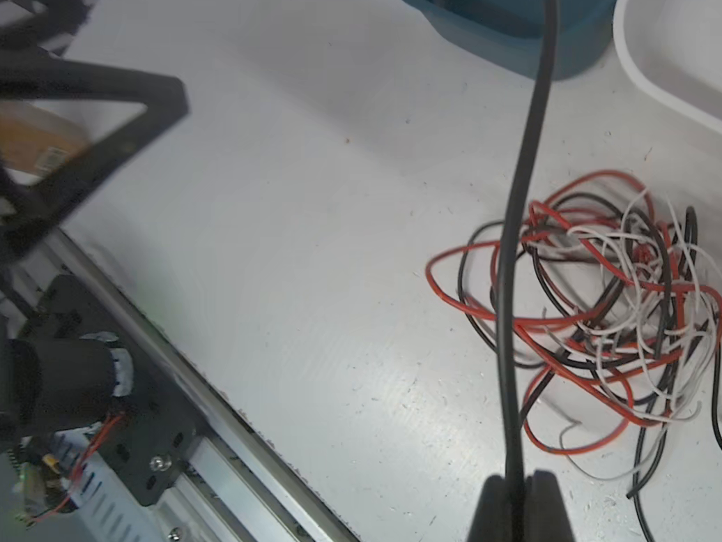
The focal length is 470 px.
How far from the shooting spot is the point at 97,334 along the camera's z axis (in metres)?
0.438

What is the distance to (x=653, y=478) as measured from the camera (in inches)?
9.25

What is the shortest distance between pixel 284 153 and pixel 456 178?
152 millimetres

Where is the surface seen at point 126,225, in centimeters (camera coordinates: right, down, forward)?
(-18.7, -3.8, 47.3)

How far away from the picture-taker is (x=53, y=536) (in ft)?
1.490

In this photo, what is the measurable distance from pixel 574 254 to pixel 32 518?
18.02 inches

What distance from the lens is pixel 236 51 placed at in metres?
0.454

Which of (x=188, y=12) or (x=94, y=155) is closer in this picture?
(x=94, y=155)

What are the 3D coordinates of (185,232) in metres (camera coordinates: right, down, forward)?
(-0.134, -0.031, 0.442)

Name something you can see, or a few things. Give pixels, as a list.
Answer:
- cables (609,308)

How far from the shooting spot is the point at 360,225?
36.4 cm

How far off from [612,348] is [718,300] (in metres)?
0.066

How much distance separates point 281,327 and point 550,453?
212mm

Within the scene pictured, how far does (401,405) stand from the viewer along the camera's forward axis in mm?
329

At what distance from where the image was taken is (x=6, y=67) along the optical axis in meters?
0.183

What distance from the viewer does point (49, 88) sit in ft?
0.632

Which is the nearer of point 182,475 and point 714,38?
point 714,38
